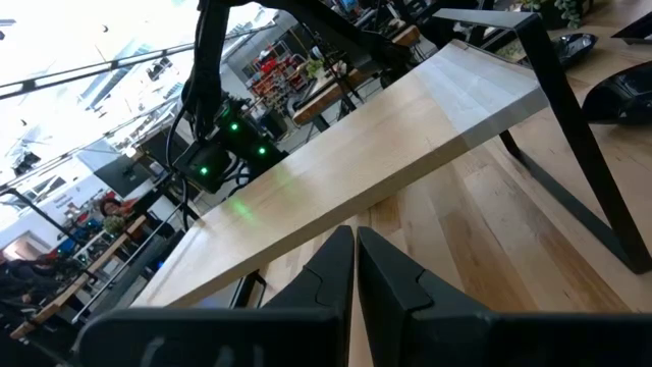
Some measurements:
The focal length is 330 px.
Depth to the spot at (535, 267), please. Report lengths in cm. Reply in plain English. Somewhere near 27 centimeters.
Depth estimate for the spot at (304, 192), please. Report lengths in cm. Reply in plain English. Looks like 29 centimeters.
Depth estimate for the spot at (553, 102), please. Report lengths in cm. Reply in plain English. It's roughly 17 centimeters from the lens.
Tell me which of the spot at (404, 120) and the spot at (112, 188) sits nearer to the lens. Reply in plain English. It's the spot at (404, 120).
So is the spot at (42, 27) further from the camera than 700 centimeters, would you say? No
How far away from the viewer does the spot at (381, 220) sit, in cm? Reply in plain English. It's roughly 47 centimeters from the lens.
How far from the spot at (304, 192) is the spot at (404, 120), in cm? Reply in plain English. The distance is about 10 centimeters.
